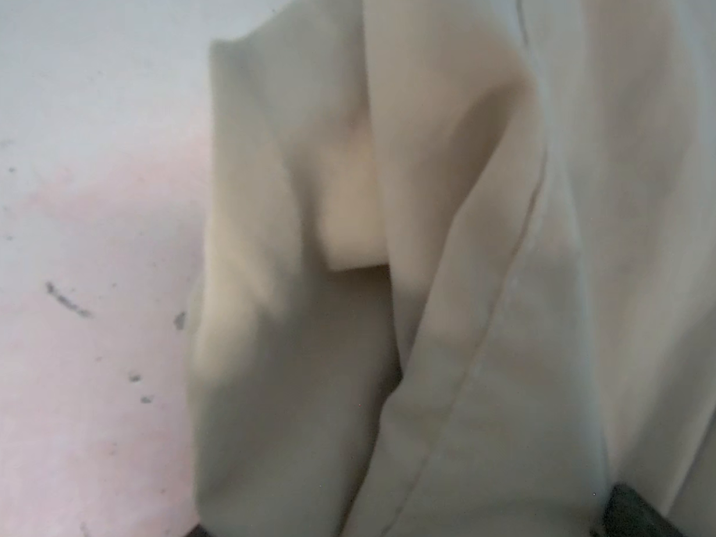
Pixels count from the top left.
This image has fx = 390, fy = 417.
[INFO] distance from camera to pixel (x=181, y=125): 10.0 cm
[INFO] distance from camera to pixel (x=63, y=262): 9.6 cm
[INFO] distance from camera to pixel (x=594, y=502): 8.0 cm
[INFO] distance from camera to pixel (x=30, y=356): 9.5 cm
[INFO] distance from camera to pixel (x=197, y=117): 10.0 cm
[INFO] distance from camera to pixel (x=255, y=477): 8.2 cm
